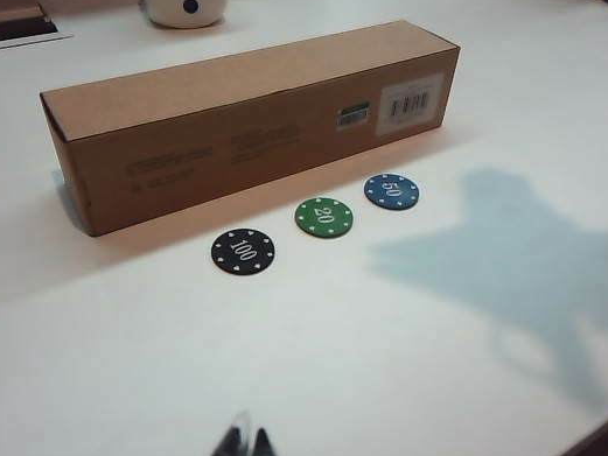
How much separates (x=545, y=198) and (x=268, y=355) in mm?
233

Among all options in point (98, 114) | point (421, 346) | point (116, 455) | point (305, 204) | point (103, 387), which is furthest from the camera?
point (305, 204)

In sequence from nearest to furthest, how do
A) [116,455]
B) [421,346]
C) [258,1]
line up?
[116,455]
[421,346]
[258,1]

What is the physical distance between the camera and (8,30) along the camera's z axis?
1.757ft

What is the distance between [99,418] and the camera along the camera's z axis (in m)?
0.236

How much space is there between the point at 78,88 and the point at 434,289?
24.6 centimetres

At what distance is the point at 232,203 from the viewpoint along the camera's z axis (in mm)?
354

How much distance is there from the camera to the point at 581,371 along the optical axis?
27.0 centimetres

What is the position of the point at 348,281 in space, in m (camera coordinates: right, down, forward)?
(0.026, 0.031, 0.307)

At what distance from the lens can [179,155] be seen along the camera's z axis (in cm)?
32.2

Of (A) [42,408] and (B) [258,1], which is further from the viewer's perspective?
(B) [258,1]

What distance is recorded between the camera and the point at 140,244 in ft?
1.050

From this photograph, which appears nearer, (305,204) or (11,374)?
(11,374)

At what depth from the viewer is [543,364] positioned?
0.890 feet

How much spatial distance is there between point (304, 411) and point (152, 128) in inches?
6.93

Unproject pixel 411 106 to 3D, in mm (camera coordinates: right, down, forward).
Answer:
(82, -93, 409)

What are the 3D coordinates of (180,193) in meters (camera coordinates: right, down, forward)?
(-0.079, -0.022, 0.338)

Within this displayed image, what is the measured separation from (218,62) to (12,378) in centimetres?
23.0

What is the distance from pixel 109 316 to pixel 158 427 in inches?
2.82

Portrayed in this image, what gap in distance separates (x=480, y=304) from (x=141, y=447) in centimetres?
19.1

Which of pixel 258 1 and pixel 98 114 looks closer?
pixel 98 114

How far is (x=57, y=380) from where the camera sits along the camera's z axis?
249 mm

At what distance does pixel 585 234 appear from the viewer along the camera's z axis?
0.350 meters
